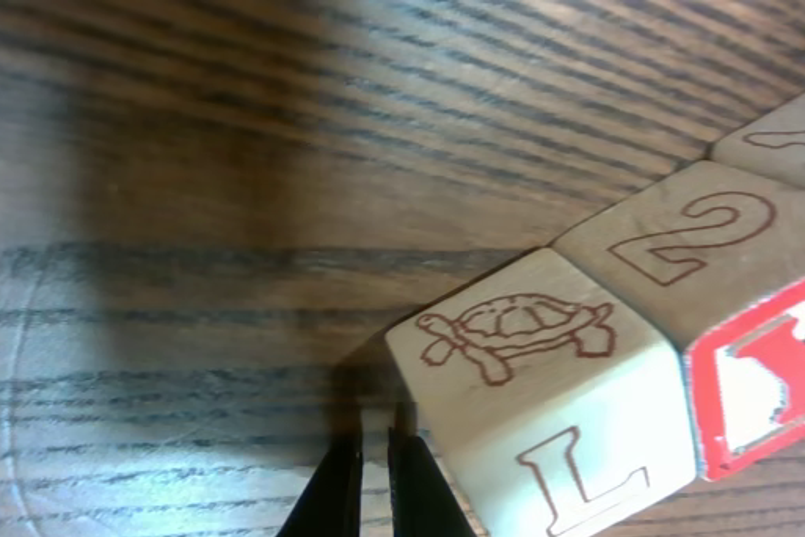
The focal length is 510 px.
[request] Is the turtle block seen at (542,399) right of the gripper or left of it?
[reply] right
